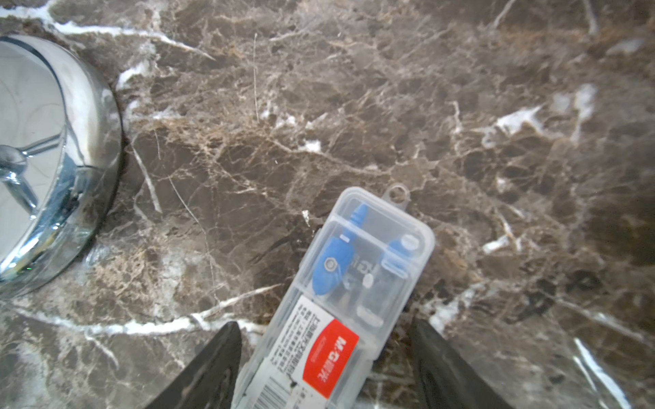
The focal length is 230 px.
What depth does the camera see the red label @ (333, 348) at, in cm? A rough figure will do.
Estimated at 9 centimeters.
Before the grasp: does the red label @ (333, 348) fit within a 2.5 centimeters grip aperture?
yes
